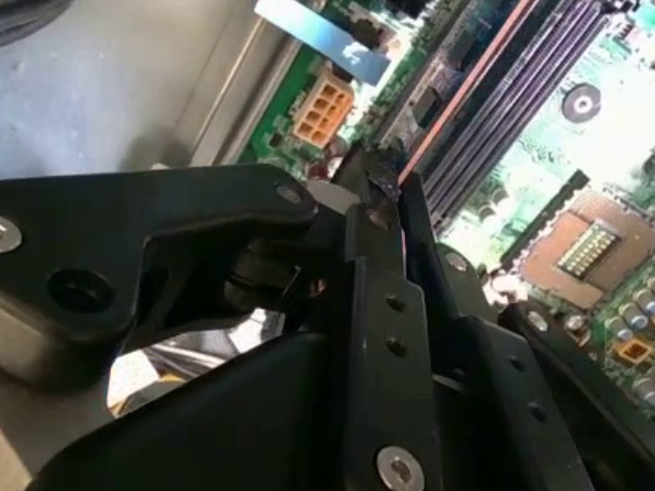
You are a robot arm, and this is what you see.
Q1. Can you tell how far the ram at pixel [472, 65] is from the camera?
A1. 16.1 centimeters

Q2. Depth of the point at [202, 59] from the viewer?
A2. 18.6 centimeters

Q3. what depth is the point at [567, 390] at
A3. 10.1 centimeters

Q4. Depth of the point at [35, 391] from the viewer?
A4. 6.9 centimeters

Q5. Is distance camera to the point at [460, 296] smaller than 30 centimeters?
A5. yes

